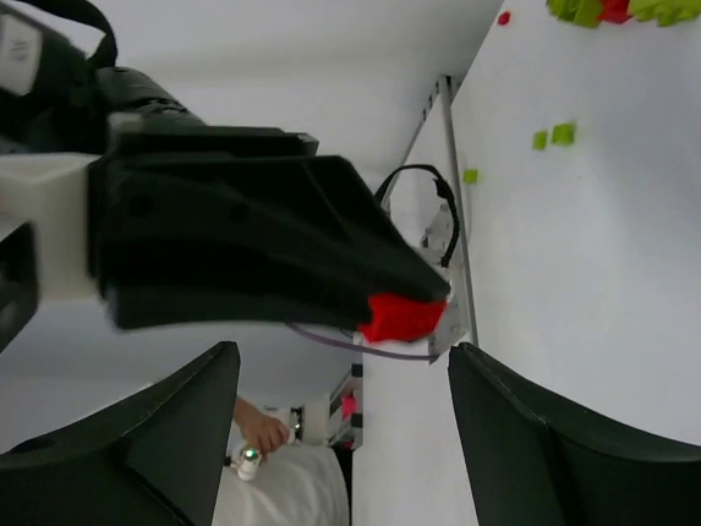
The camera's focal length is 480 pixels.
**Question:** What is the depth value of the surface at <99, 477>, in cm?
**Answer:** From where the picture was taken, the surface at <99, 477> is about 6.5 centimetres away.

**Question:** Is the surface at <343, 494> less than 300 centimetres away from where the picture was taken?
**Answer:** Yes

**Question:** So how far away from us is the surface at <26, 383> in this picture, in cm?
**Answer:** From where the picture was taken, the surface at <26, 383> is about 165.0 centimetres away.

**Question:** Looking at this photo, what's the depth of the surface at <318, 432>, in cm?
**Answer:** The distance from the camera to the surface at <318, 432> is 122.3 centimetres.

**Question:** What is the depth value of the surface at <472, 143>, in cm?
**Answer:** The z-distance from the camera to the surface at <472, 143> is 62.6 centimetres.

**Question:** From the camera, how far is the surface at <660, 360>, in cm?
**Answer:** The surface at <660, 360> has a depth from the camera of 29.2 centimetres.

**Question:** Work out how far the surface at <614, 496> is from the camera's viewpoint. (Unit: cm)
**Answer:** The z-distance from the camera to the surface at <614, 496> is 5.7 centimetres.

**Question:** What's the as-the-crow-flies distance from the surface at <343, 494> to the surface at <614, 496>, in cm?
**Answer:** The surface at <614, 496> lies at a distance from the surface at <343, 494> of about 113.9 centimetres.

